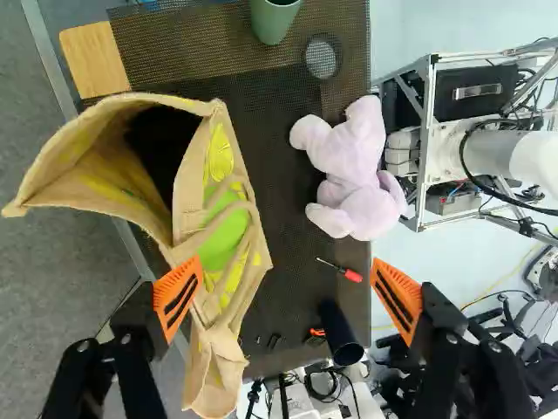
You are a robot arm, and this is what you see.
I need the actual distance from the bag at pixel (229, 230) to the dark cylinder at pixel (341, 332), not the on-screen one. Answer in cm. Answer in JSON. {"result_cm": 41.8}
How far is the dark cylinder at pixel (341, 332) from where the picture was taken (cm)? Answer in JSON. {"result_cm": 57.1}
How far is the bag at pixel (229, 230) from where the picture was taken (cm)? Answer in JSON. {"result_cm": 42.6}
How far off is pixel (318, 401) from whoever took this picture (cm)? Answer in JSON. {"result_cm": 101.7}
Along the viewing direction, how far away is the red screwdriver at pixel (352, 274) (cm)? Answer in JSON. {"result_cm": 65.1}
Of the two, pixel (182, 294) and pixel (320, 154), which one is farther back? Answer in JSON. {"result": "pixel (320, 154)"}
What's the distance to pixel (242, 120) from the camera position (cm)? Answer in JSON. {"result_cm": 46.3}
